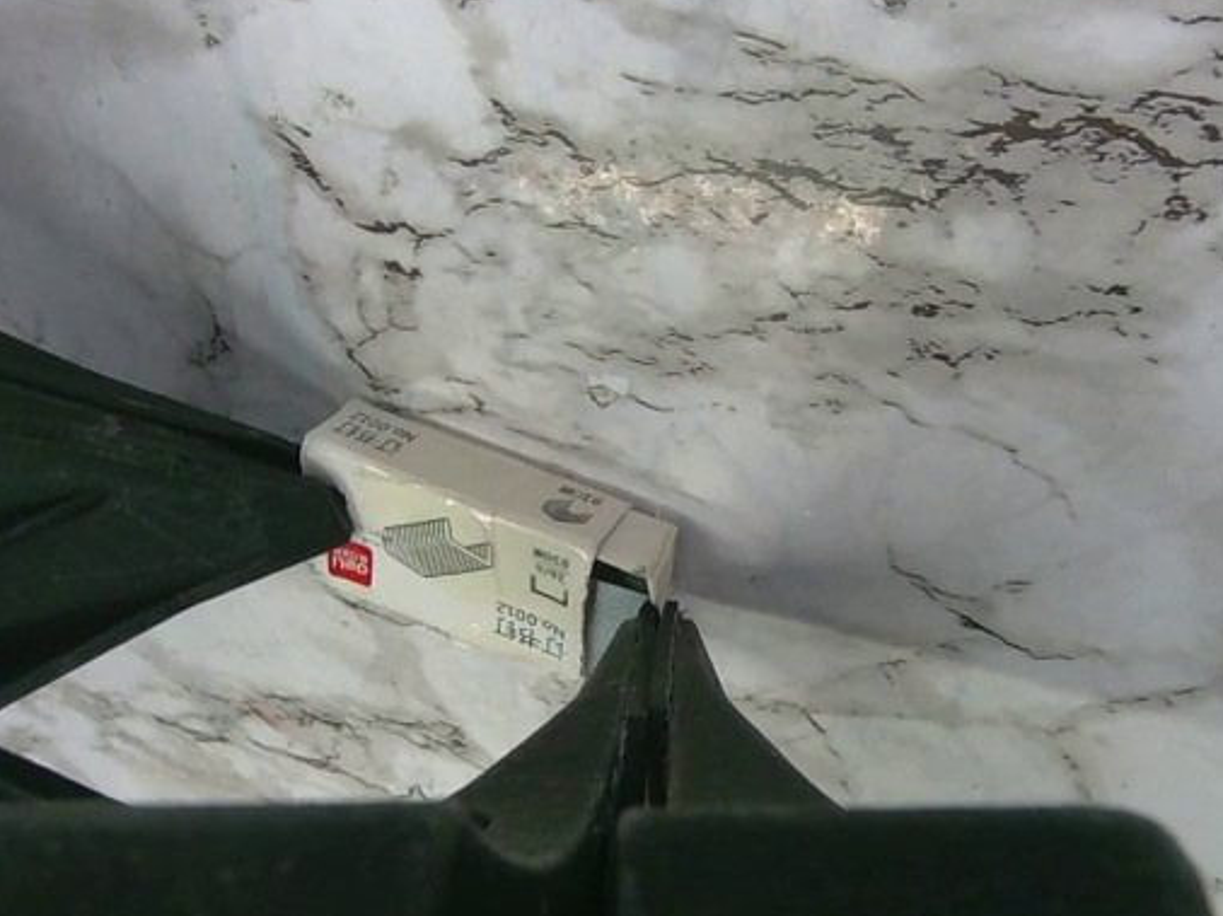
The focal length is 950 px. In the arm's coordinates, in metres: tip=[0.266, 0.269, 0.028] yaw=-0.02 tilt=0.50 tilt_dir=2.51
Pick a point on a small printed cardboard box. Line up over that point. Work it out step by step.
Small printed cardboard box: at (482, 545)
Spot straight below the gripper: (697, 588)
Error right in the picture: about -0.030 m
Error up in the picture: about 0.010 m
Picture right, in the arm's axes = (cos(yaw), sin(yaw)) = (cos(-0.02), sin(-0.02)) = (1.000, -0.020)
Picture up, in the arm's axes = (-sin(yaw), cos(yaw)) = (0.020, 1.000)
Move = error right * picture right + error up * picture up = -0.030 * (1.000, -0.020) + 0.010 * (0.020, 1.000) = (-0.030, 0.011) m
New position = tip + move = (0.266, 0.269) + (-0.030, 0.011) = (0.236, 0.280) m
Distance to move = sqrt((-0.030)^2 + 0.011^2) = 0.032 m
Already lined up (within 0.02 m)? 0.032 >= 0.02, so no
